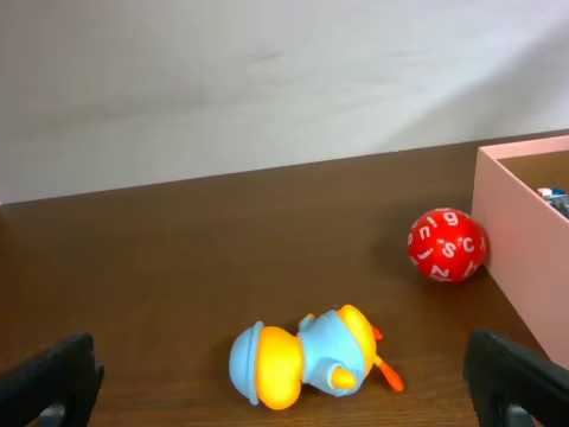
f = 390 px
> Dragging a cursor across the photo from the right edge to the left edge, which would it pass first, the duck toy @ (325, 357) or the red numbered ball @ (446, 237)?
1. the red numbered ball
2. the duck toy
1
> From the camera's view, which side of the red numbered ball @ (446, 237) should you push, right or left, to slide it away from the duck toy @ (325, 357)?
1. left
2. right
1
